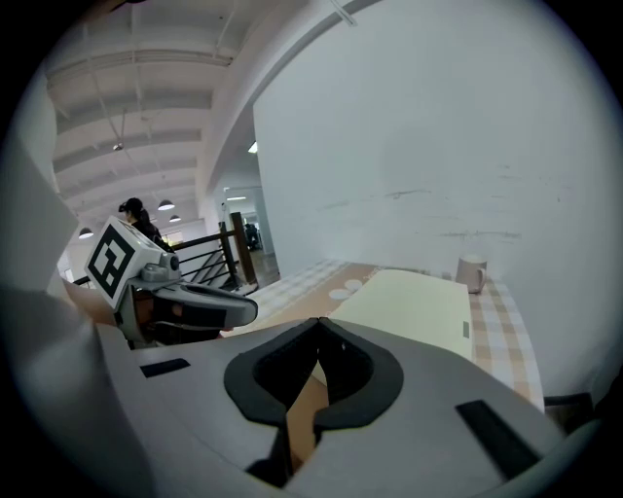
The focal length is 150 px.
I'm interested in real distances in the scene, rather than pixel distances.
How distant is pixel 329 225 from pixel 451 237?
1.714ft

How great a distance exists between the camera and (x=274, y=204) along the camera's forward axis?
41.49 inches

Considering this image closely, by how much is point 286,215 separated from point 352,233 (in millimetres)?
510

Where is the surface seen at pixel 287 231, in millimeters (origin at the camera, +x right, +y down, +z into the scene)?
(-199, -108, 1011)

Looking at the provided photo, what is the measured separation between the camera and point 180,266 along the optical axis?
2.043 m

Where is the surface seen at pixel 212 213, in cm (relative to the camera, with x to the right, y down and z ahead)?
(-302.2, -96.3, 373.0)

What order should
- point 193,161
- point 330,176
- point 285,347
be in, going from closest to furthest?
point 285,347
point 330,176
point 193,161

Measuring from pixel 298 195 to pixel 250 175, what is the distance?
4.240m

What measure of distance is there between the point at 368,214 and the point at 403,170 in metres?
0.214

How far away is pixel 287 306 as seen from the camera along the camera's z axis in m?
0.429

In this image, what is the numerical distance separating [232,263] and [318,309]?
94.97 inches

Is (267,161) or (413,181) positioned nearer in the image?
(413,181)

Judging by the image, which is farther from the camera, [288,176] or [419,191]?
[288,176]

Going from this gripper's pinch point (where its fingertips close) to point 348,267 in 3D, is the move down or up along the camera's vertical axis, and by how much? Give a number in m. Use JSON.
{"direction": "down", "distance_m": 0.043}

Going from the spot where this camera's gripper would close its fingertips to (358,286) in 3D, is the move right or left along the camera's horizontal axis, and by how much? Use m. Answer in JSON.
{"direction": "right", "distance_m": 0.150}

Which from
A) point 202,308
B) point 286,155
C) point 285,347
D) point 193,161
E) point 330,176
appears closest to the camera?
point 285,347

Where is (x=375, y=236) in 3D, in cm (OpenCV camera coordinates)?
(24.4, -3.9, 58.2)

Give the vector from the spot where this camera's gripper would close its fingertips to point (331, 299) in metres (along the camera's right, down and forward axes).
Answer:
(0.054, 0.109, 0.328)

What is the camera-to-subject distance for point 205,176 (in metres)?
2.680

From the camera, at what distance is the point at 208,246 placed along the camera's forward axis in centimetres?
265.3

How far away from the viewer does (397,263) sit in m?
0.540

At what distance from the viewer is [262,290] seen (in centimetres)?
56.8

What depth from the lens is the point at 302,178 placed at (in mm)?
783

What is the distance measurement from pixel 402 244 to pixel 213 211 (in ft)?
15.308

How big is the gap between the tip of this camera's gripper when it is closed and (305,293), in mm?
406

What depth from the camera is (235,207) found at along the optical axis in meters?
4.381

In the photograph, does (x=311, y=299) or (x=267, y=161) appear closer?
(x=311, y=299)
